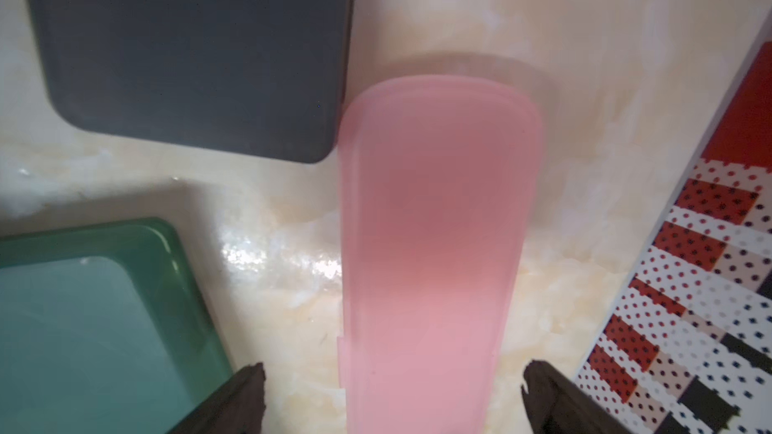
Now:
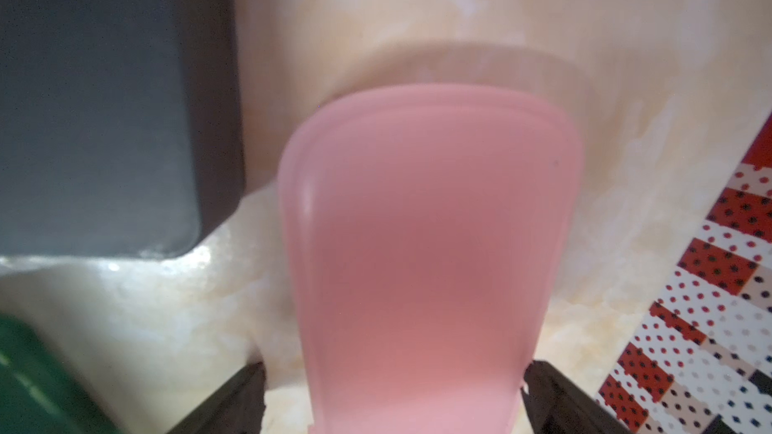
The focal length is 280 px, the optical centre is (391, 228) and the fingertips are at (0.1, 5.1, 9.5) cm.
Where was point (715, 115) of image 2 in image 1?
[672, 110]
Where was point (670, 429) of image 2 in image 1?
[656, 393]
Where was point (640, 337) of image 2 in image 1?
[630, 315]
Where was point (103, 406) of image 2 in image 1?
[208, 305]
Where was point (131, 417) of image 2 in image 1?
[224, 317]
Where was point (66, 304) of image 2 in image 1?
[201, 217]
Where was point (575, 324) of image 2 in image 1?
[568, 276]
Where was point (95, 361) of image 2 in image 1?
[210, 265]
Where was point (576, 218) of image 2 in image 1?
[568, 183]
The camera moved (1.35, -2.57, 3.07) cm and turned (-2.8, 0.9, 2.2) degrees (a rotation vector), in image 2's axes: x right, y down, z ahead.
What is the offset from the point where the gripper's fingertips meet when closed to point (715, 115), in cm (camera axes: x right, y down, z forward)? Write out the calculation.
Match in image 1: (672, 110)
Lens distortion: small
Without the rotation = (672, 110) rotated by (2.8, -0.9, -2.2) degrees = (665, 85)
Shift in x = 665 - 715 = -50 px
Pixels from centre = 665 - 391 = 274 px
Depth = (focal length * move right - pixels from centre * move ahead) / shift = (280 * 1.35 - 274 * 3.07) / (-50) = (378 - 841.18) / (-50) = -463.18 / (-50) = 9.3 cm
Right of the camera: about 10.8 cm
Down from the camera: about -3.5 cm
From the fingertips = (right, down, depth) - fingertips = (10.8, -3.5, 9.3) - (0.1, 5.1, 9.5) = (10.7, -8.6, -0.2) cm
Is that point where the fingertips would close? no
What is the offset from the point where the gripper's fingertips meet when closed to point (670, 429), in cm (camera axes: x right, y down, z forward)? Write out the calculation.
Match in image 1: (656, 393)
Lens distortion: small
Without the rotation = (656, 393) rotated by (2.8, -0.9, -2.2) degrees = (647, 363)
Shift in y = 363 - 429 = -66 px
Pixels from centre = 363 - 228 = 135 px
Depth = (focal length * move down - pixels from centre * move ahead) / shift = (280 * (-2.57) - 135 * 3.07) / (-66) = (-719.6 - 414.45) / (-66) = -1134.05 / (-66) = 17.2 cm
Right of the camera: about 17.2 cm
Down from the camera: about 11.6 cm
From the fingertips = (right, down, depth) - fingertips = (17.2, 11.6, 17.2) - (0.1, 5.1, 9.5) = (17.1, 6.5, 7.7) cm
Is that point where the fingertips would close? no
